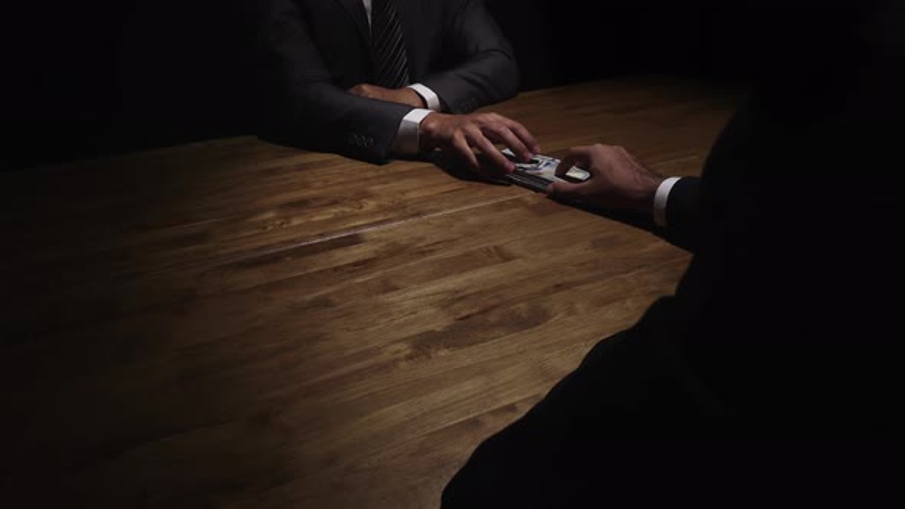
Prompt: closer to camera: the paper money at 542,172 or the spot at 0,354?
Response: the spot at 0,354

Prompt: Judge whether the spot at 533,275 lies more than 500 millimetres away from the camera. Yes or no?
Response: yes

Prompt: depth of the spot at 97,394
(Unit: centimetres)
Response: 106.0 centimetres

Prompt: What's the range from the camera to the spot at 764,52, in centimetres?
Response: 71.8 centimetres

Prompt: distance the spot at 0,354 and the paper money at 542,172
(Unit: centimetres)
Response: 79.3 centimetres

